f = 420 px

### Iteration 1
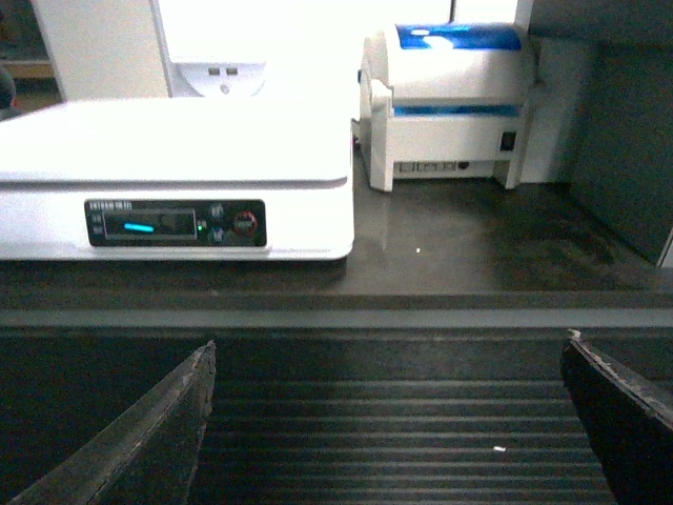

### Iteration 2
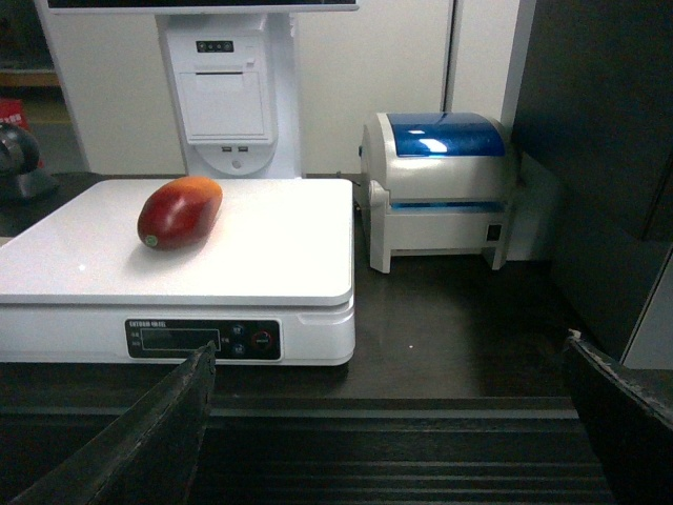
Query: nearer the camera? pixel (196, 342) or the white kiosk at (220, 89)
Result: pixel (196, 342)
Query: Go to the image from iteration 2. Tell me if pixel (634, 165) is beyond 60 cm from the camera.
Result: Nope
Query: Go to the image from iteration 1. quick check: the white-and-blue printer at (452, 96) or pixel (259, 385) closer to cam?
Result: pixel (259, 385)
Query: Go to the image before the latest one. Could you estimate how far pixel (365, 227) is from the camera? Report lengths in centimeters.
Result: 41.4
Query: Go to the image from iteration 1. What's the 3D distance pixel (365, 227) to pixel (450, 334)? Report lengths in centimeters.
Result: 13.5
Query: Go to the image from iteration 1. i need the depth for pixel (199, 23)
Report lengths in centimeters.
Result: 52.7
